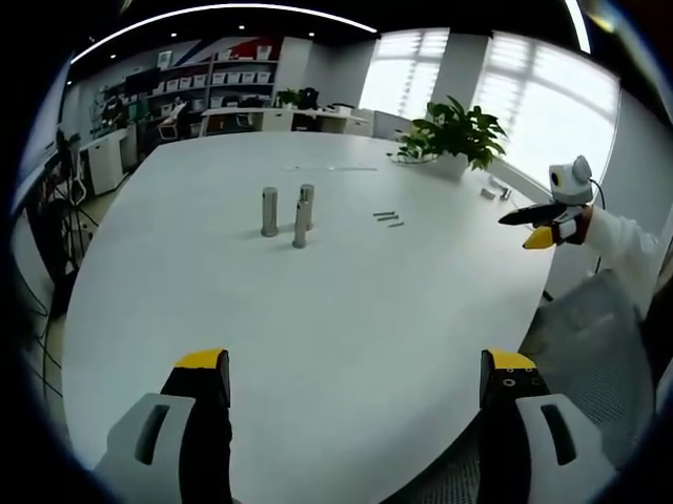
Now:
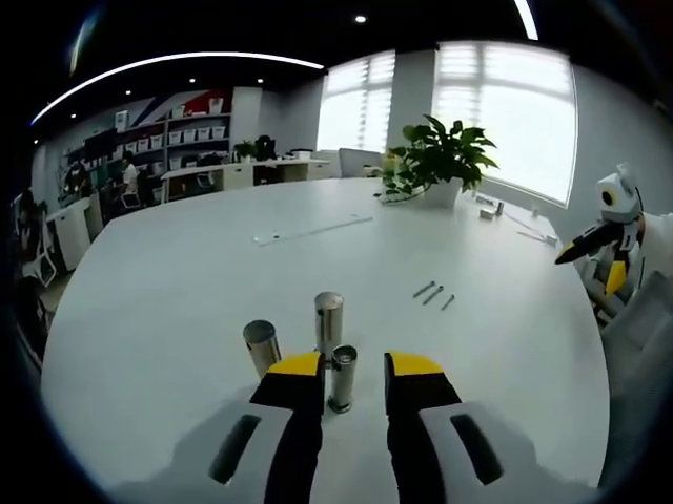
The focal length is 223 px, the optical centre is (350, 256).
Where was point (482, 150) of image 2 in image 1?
[494, 136]
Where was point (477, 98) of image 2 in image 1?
[521, 91]
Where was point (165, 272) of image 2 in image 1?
[214, 178]
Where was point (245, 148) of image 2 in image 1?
[288, 96]
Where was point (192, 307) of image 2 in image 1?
[232, 196]
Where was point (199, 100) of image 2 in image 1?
[247, 45]
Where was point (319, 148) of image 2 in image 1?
[361, 106]
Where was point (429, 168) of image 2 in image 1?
[442, 141]
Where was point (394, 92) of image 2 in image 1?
[442, 69]
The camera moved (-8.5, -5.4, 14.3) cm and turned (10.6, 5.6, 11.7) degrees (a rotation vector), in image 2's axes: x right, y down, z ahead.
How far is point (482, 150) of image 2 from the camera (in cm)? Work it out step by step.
Match in image 1: (494, 136)
Lens distortion: too large to triangulate
Estimated depth ≈ 68.7 cm
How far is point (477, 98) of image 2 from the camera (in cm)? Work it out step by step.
Match in image 1: (521, 91)
Lens distortion: too large to triangulate
Estimated depth ≈ 170.2 cm
